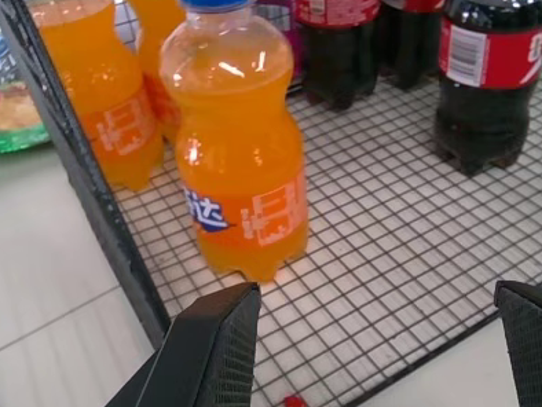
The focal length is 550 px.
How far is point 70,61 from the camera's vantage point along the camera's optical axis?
0.309 metres

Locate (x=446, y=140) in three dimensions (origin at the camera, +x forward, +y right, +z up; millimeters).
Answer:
(340, 112, 40)

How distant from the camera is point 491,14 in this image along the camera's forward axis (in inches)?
11.22

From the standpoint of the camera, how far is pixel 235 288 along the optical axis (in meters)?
0.101

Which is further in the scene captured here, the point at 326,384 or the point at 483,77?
the point at 483,77

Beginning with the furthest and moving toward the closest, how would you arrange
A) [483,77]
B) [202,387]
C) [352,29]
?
[352,29] > [483,77] > [202,387]

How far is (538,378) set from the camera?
3.21 inches

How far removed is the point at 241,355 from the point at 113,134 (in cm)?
27.5

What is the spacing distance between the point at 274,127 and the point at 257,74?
0.027 metres

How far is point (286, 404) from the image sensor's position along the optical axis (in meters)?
0.235

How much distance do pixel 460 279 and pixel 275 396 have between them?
0.116 meters

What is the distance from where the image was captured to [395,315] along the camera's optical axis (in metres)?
0.264

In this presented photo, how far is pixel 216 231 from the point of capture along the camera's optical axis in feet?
0.892

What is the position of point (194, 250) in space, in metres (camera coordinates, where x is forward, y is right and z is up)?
(0.322, -0.044, -0.029)

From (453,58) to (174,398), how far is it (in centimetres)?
28.8

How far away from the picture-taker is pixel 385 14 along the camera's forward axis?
0.402 m

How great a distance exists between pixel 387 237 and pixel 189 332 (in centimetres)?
24.6

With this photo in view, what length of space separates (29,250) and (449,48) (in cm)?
27.8

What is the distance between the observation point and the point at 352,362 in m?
0.248

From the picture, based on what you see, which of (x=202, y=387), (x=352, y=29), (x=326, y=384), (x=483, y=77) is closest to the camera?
(x=202, y=387)

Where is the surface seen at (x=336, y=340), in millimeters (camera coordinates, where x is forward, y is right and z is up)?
(259, 32, -68)

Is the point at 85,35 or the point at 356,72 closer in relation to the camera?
the point at 85,35

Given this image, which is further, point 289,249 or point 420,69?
point 420,69
